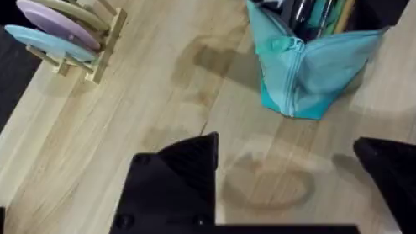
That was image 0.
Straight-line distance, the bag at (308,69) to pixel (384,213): 17.3 cm.
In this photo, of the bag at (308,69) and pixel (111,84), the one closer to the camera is the bag at (308,69).
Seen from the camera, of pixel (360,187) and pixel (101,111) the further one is pixel (101,111).
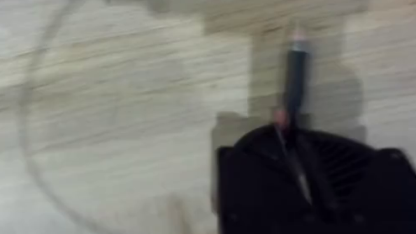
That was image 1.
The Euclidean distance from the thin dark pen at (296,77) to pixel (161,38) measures 9.3 cm.
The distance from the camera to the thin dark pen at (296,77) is 20.5 cm.
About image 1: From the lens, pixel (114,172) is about 21.8 cm away.
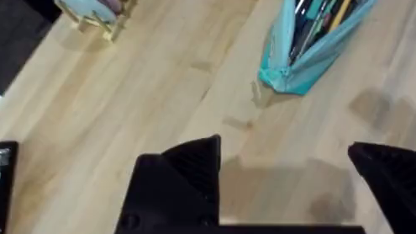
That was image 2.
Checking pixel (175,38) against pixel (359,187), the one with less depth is pixel (359,187).
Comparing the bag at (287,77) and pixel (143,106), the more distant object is pixel (143,106).
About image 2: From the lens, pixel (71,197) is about 46.9 cm away.
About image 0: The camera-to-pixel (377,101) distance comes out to 35.5 cm.
